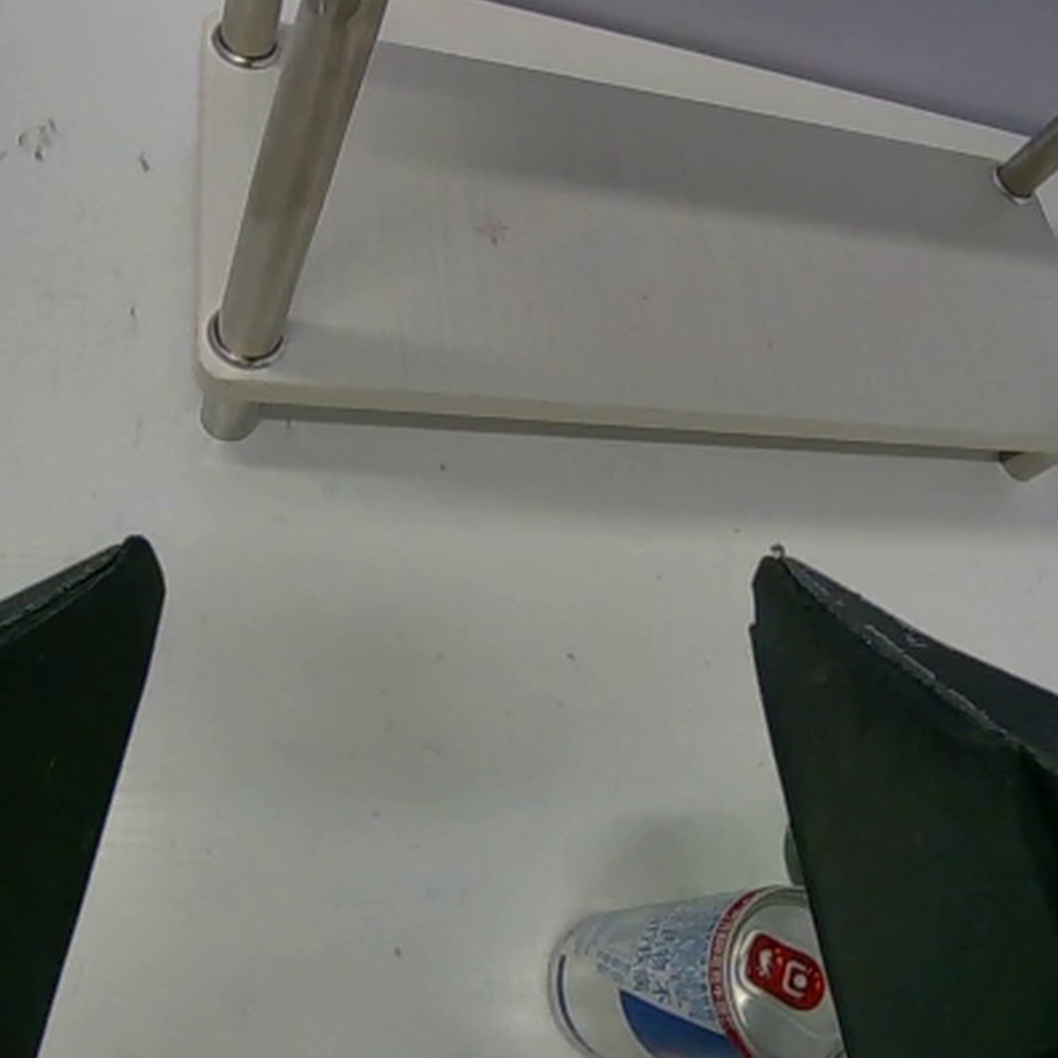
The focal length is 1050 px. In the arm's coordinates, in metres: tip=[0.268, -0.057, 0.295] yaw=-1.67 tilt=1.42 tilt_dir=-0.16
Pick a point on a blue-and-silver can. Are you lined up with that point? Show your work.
Blue-and-silver can: pixel (701, 984)
Going straight down, the gripper lands at: (213, 863)
Offset right in the image ≈ 0.134 m
Offset up in the image ≈ -0.042 m
Image right, in the arm's axes = (cos(yaw), sin(yaw)) = (cos(-1.67), sin(-1.67)) = (-0.099, -0.995)
Image up, in the arm's axes = (-sin(yaw), cos(yaw)) = (0.995, -0.099)
Move = offset right × image right + offset up × image up = 0.134 × (-0.099, -0.995) + (-0.042) × (0.995, -0.099) = (-0.055, -0.129) m
Target = tip + move = (0.268, -0.057) + (-0.055, -0.129) = (0.213, -0.186) m
Distance to move = √((-0.055)² + (-0.129)²) = 0.140 m
Lined up (within 0.02 m)? 0.140 ≥ 0.02, so no
